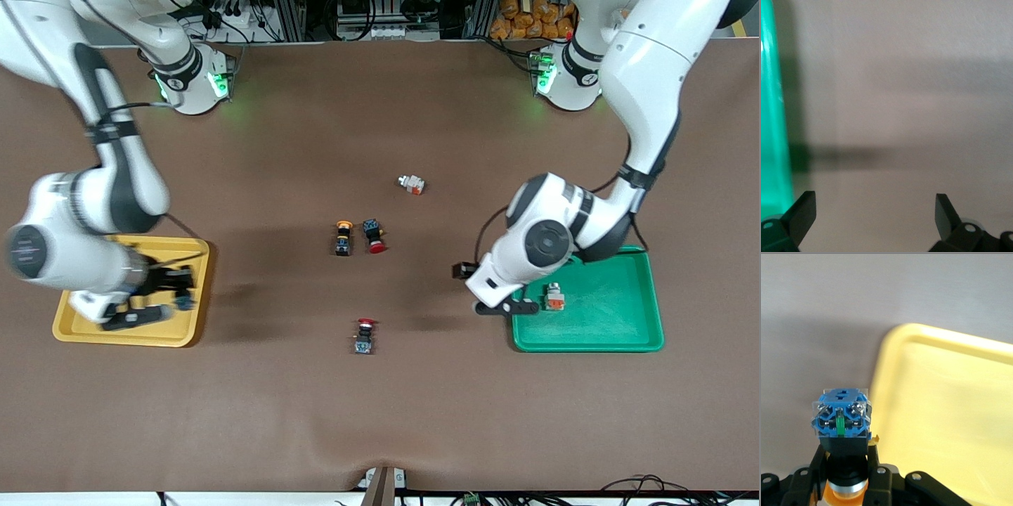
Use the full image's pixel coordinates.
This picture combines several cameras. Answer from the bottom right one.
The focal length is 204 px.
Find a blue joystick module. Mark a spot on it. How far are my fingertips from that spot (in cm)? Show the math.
Where the fingertips would meet: pixel (847, 455), depth ≈ 16.4 cm
Blue joystick module: pixel (843, 422), depth ≈ 11.9 cm
Forward = object depth - fingertip depth = 11.9 - 16.4 = -4.5 cm
Right of the fingertips ≈ 0.0 cm
Down from the fingertips ≈ -3.5 cm
Total distance = √(forward² + right² + down²) = √((-4.5)² + 0.0² + (-3.5)²) = 5.7 cm
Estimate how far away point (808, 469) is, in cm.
12.0
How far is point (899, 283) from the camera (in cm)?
25.7
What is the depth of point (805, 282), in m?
0.277
